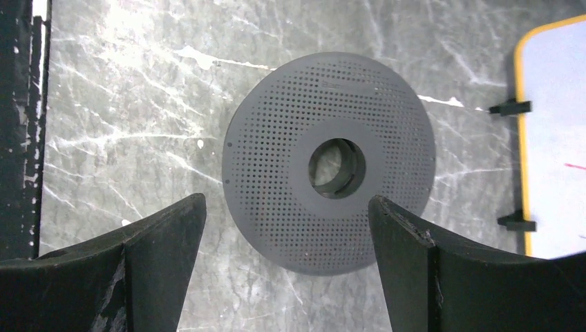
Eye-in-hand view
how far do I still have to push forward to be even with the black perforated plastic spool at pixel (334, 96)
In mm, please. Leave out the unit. 126
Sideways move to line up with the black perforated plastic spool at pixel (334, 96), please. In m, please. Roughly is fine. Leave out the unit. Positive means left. -0.04
